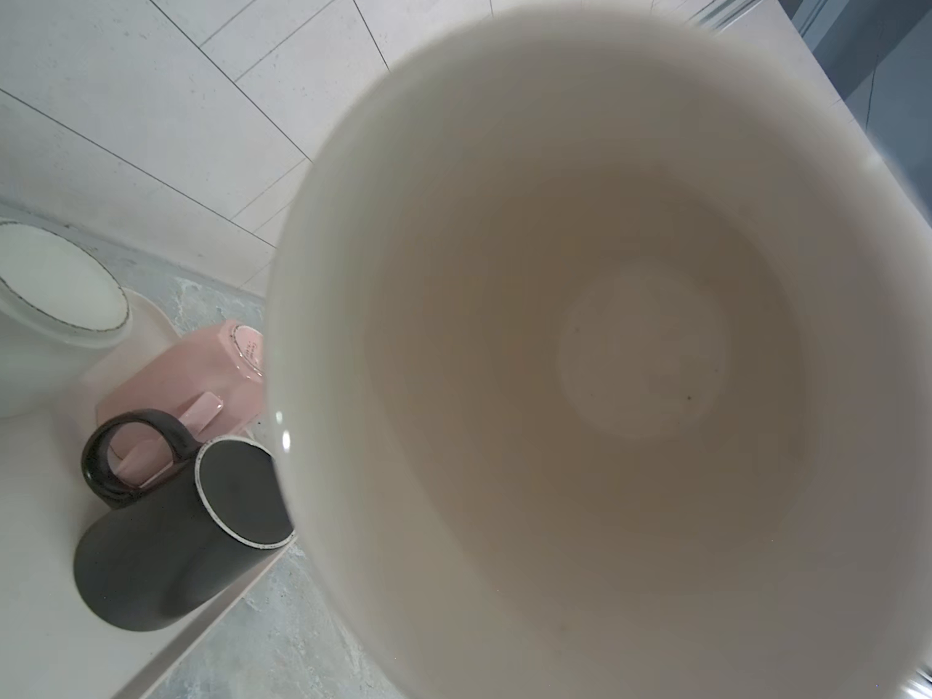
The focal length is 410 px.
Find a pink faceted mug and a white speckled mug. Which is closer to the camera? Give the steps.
Pink faceted mug: at (186, 378), depth ≈ 29.0 cm
White speckled mug: at (26, 320), depth ≈ 21.6 cm
Comparison: 21.6 < 29.0
Closer to the camera: white speckled mug
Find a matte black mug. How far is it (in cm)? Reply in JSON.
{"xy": [173, 558], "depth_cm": 23.3}
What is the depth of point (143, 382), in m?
0.294
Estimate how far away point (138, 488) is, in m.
0.269
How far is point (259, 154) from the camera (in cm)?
44.7
